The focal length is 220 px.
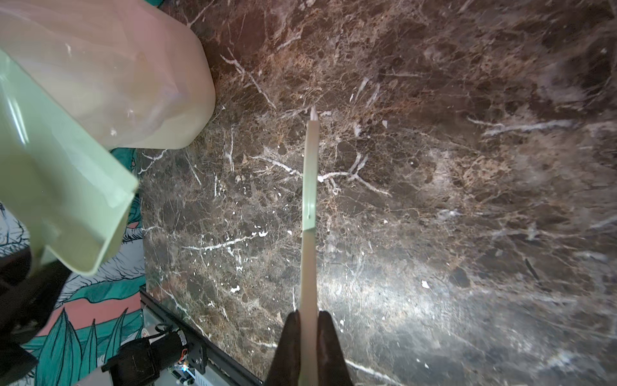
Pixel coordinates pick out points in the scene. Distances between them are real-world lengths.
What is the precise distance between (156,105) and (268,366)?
42.2 cm

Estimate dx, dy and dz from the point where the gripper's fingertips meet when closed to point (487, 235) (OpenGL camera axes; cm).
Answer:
(15.6, 2.3, -9.0)

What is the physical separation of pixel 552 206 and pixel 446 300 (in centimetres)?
10.8

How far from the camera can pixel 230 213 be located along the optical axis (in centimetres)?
39.9

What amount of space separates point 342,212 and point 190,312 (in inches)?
18.95

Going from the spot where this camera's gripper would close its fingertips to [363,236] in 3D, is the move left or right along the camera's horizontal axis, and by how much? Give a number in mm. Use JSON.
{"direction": "right", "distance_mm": 67}

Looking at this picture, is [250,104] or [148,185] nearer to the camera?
[250,104]

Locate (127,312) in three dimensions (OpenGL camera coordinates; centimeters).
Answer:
(-58.8, -34.4, -71.3)

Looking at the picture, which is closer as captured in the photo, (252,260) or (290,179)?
(290,179)

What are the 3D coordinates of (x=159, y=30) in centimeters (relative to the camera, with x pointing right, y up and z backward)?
(-20.8, 22.6, -30.8)

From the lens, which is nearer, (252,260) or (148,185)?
(252,260)

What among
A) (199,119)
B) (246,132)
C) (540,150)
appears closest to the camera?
(540,150)

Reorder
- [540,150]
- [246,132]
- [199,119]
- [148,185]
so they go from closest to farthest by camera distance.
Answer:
[540,150] → [246,132] → [199,119] → [148,185]

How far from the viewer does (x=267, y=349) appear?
14.37 inches

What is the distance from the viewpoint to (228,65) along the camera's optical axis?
0.37m

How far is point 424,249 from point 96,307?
35.42 inches

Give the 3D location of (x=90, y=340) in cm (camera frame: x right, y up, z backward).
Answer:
(-64.0, -38.7, -63.9)

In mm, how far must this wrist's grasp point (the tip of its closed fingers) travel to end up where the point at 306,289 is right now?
14

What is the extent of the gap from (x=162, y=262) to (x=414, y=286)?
2.105 feet

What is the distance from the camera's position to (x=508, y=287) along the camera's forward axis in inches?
7.04

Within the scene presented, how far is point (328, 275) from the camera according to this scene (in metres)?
0.28

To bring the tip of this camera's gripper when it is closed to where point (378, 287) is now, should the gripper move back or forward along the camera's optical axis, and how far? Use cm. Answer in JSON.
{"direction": "forward", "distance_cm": 15.0}

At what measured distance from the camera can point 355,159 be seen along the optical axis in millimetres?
249

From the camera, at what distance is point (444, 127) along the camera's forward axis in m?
0.20

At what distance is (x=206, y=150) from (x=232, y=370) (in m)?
0.41

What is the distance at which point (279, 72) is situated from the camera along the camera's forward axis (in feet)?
1.01

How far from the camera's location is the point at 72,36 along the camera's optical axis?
226 mm
